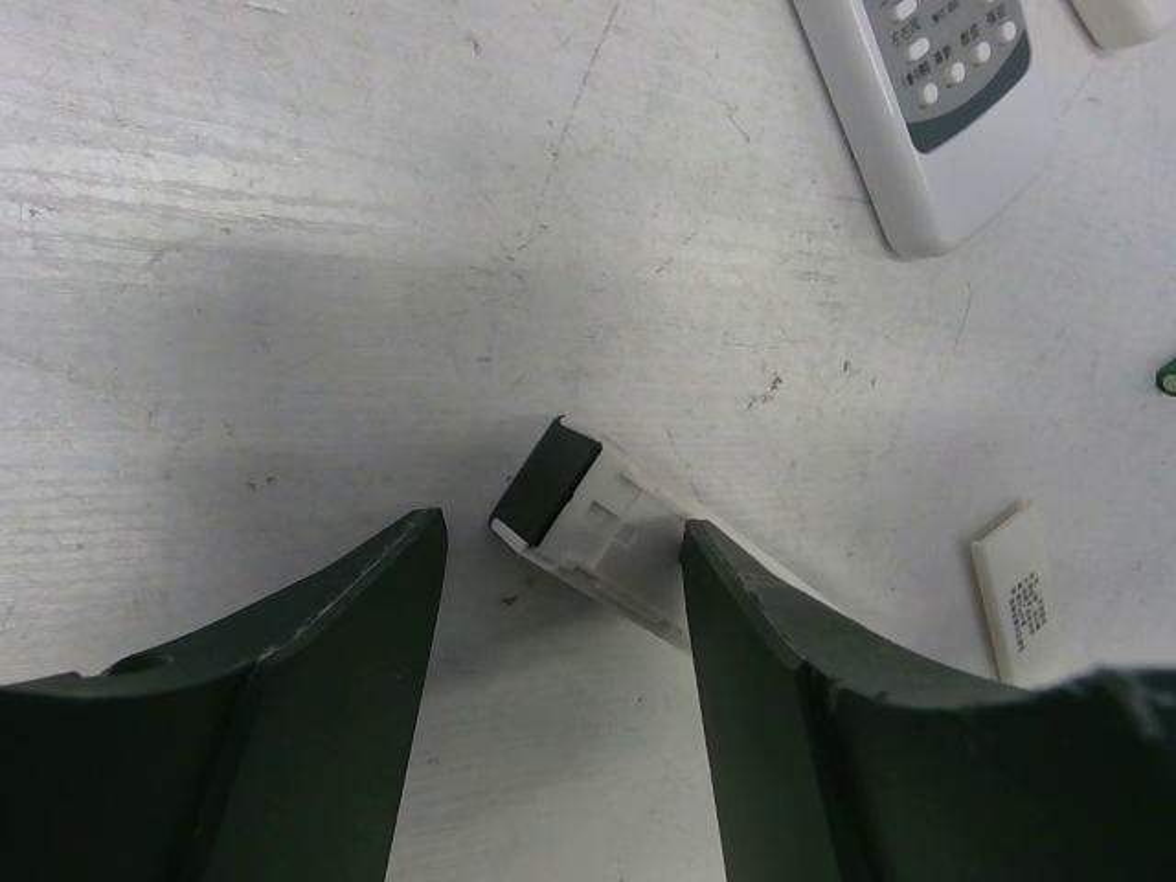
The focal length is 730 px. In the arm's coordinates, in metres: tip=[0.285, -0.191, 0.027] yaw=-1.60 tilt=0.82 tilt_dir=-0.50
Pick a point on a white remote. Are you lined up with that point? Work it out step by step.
White remote: at (932, 81)
Spot straight below the gripper: (559, 532)
Error right in the image ≈ 0.089 m
Error up in the image ≈ 0.098 m
Image right, in the arm's axes = (cos(yaw), sin(yaw)) = (cos(-1.60), sin(-1.60)) = (-0.029, -1.000)
Image up, in the arm's axes = (-sin(yaw), cos(yaw)) = (1.000, -0.029)
Move = error right × image right + error up × image up = 0.089 × (-0.029, -1.000) + 0.098 × (1.000, -0.029) = (0.095, -0.092) m
Target = tip + move = (0.285, -0.191) + (0.095, -0.092) = (0.380, -0.283) m
Length of the move = √(0.095² + (-0.092)²) = 0.132 m
Lined up (within 0.02 m)? 0.132 ≥ 0.02, so no
